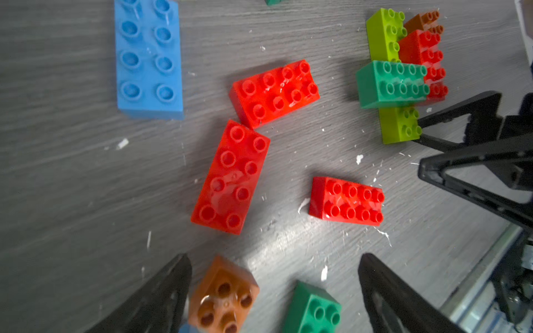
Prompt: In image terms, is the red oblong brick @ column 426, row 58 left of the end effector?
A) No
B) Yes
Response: A

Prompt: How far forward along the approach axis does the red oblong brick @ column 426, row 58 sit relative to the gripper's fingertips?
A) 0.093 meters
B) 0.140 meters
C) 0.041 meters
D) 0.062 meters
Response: B

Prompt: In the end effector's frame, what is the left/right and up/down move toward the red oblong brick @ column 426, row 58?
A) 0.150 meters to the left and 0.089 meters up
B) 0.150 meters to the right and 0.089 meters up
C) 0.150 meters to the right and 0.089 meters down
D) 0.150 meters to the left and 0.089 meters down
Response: B

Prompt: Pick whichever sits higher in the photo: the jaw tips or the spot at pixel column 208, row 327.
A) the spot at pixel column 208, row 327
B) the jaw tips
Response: B

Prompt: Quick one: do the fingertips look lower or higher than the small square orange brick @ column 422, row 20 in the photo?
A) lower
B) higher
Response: A

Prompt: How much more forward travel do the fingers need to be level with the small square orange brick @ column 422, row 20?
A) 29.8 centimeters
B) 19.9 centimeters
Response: B

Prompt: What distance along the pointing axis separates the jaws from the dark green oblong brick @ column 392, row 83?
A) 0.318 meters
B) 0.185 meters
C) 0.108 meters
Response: C

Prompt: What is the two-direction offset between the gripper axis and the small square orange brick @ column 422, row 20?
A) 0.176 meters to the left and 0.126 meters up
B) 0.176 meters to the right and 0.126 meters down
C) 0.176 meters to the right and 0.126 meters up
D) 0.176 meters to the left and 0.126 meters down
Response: C

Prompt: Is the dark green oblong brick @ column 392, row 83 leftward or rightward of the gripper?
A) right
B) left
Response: A

